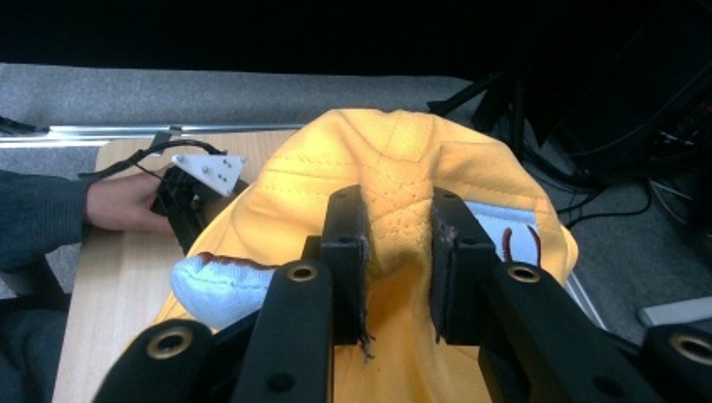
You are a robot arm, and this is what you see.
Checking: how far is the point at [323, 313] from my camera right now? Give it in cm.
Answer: Approximately 6.0 cm.
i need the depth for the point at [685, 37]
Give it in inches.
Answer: Maybe 39.5 in.
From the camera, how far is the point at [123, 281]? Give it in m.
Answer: It's roughly 0.432 m from the lens.
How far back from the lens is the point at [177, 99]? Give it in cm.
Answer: Depth: 146.1 cm.
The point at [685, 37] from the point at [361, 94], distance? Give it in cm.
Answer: Estimated: 110.5 cm.
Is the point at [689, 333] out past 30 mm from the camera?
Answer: Yes
